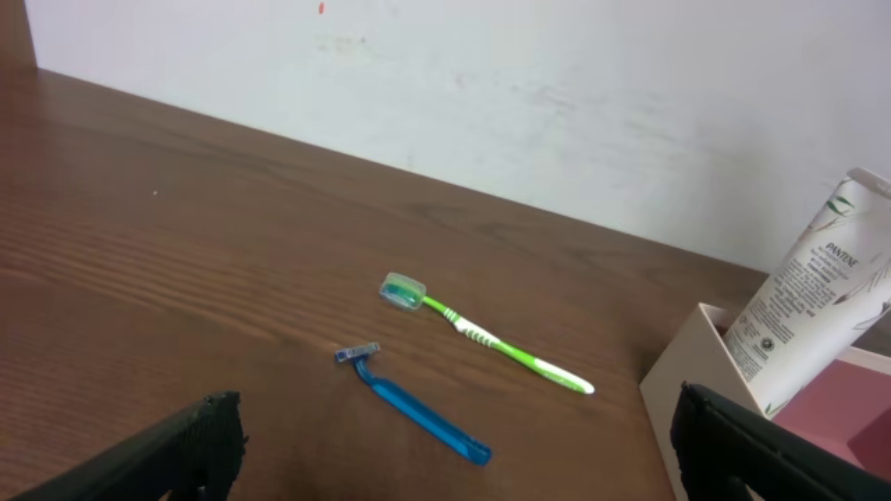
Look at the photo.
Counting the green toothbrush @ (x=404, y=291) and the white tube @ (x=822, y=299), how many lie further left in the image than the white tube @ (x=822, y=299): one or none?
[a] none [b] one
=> [b] one
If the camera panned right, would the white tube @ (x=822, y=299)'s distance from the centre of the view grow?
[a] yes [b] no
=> [b] no
